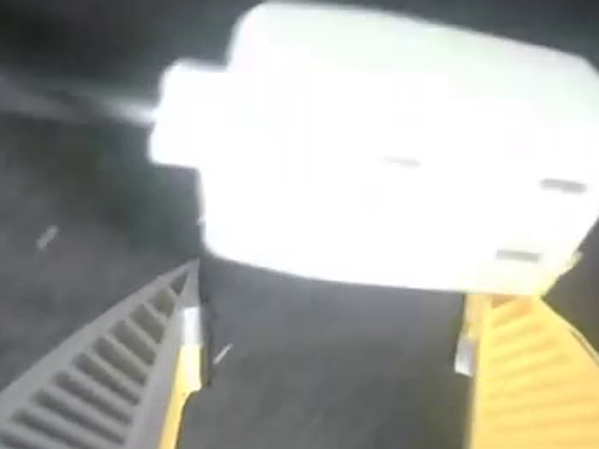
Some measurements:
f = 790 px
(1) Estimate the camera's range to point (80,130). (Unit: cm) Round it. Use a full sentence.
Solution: Point (80,130) has a depth from the camera of 11 centimetres.
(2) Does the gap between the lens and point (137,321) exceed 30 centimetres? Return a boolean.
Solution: False
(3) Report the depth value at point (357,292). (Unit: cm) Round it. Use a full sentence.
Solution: In this image, the depth of point (357,292) is roughly 14 centimetres.
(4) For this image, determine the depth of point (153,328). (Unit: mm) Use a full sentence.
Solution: In camera coordinates, point (153,328) has a depth of 111 millimetres.
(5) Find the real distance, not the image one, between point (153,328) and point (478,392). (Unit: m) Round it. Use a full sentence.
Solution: The distance from point (153,328) to point (478,392) is 0.04 metres.
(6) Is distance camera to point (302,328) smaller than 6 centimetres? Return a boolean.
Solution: False
